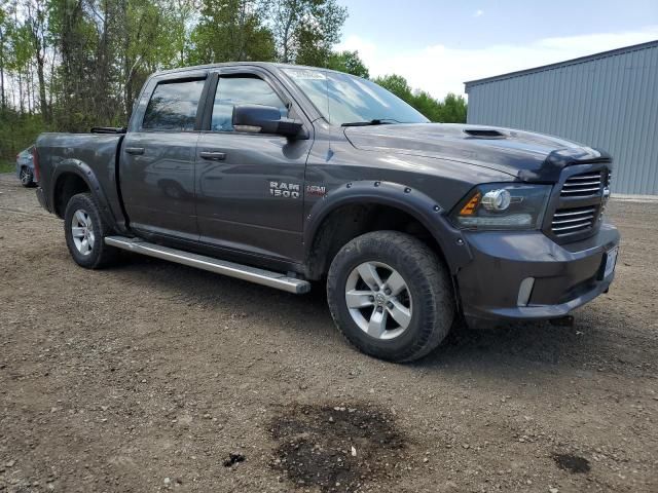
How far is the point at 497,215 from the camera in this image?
292 cm

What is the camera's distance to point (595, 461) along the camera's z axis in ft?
7.83

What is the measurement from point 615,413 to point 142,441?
238 cm

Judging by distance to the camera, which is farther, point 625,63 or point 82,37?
point 82,37

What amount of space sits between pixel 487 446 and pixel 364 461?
0.60 m

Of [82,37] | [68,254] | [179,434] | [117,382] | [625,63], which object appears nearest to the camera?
[179,434]

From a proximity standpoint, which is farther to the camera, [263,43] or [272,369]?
[263,43]

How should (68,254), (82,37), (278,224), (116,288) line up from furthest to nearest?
(82,37), (68,254), (116,288), (278,224)

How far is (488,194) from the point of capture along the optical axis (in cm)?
288

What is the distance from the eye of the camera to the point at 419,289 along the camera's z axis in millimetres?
3104

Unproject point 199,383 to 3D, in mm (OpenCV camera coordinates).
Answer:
(-740, 788, 3086)

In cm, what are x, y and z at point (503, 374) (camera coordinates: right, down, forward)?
(106, 78, 326)

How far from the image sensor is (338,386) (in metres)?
3.07

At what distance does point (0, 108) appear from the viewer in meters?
29.5

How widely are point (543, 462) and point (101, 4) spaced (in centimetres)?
2988

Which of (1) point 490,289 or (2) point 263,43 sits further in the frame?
(2) point 263,43

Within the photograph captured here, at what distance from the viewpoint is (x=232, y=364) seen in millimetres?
3359

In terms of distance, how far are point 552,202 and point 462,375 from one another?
1137 mm

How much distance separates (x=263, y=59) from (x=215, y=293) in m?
29.6

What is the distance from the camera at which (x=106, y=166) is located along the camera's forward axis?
513 centimetres

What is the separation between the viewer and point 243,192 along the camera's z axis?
393cm

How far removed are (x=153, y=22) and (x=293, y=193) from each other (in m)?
28.7

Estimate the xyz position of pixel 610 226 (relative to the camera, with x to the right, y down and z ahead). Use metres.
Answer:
(1.94, -0.14, 3.72)
